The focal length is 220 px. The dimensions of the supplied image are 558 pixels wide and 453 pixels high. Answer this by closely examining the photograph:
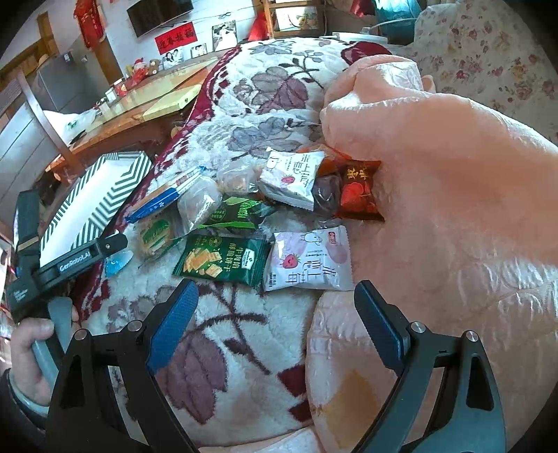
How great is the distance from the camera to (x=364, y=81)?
25.5cm

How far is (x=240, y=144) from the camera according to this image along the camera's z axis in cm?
33.2

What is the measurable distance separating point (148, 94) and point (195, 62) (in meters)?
0.843

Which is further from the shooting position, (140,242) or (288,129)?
(288,129)

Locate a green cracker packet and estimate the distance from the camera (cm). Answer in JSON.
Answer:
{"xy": [223, 259], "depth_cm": 20.4}

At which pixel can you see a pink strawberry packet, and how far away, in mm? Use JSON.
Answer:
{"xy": [310, 259], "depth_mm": 185}

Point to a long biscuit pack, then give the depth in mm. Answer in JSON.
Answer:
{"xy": [167, 198], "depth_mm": 181}

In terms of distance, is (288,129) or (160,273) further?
(288,129)

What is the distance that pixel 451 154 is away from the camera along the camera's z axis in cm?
10.7

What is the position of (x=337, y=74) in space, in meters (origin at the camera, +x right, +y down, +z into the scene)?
(0.131, -0.329, 0.359)

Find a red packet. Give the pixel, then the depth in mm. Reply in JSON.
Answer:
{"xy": [359, 191], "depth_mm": 192}

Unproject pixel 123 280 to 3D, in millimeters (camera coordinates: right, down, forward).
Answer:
(-193, 66, 217)

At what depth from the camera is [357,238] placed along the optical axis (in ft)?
0.643

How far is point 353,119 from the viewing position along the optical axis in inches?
7.47

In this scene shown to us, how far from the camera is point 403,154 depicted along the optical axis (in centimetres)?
15.7

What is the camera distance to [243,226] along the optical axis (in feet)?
0.618

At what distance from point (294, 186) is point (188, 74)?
101.3 centimetres

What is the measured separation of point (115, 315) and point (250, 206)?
0.693ft

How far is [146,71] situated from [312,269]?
2599 mm

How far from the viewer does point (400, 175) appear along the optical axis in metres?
0.175

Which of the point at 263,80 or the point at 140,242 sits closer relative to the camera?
the point at 140,242

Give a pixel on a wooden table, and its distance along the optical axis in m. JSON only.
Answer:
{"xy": [139, 104], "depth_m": 0.659}

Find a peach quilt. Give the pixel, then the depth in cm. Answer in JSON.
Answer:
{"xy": [453, 174], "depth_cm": 11.1}
